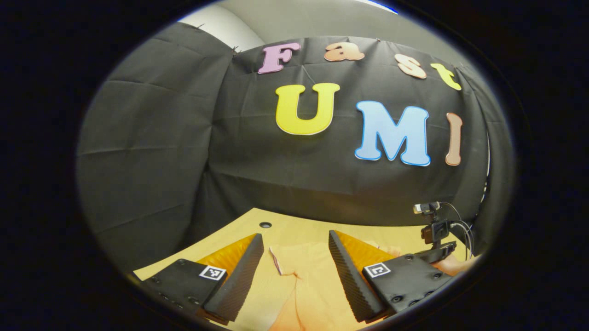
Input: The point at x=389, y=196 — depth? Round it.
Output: 62 cm
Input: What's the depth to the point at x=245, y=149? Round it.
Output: 85 cm
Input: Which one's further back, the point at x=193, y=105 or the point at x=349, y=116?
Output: the point at x=193, y=105
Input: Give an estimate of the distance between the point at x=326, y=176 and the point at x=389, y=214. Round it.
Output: 42 cm
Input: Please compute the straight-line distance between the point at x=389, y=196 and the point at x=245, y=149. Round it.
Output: 86 cm
